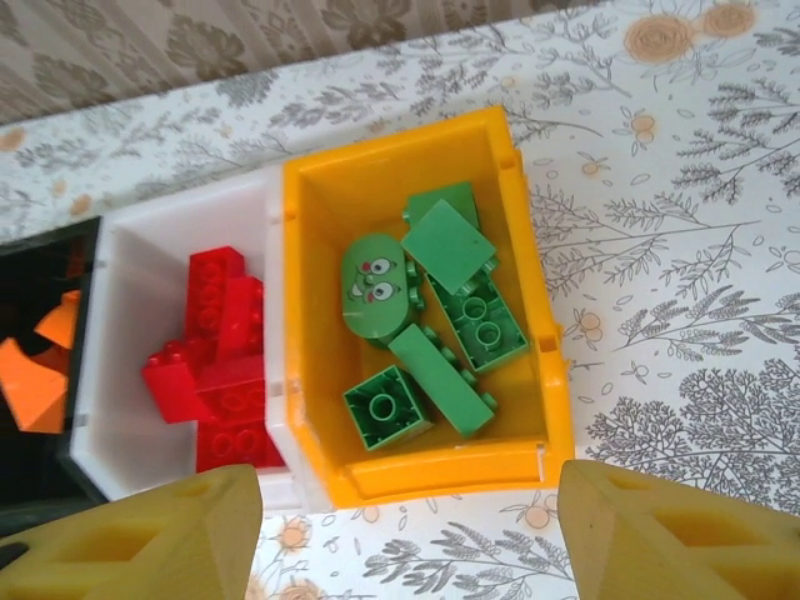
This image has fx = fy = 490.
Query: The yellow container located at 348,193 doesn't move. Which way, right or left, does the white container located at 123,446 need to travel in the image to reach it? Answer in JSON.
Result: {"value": "right"}
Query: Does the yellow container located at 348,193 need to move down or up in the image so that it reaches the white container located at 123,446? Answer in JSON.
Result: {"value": "down"}
